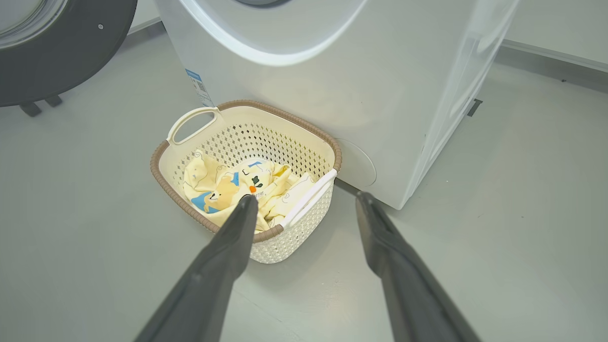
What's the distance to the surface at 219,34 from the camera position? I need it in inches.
Roughly 17.5 in

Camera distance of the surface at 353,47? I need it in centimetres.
Roughly 28.3 cm

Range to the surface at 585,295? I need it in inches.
Roughly 13.7 in

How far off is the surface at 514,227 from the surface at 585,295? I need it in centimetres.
Roughly 13.1 cm

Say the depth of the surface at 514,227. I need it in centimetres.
Roughly 42.9 cm

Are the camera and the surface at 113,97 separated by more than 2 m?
Nope

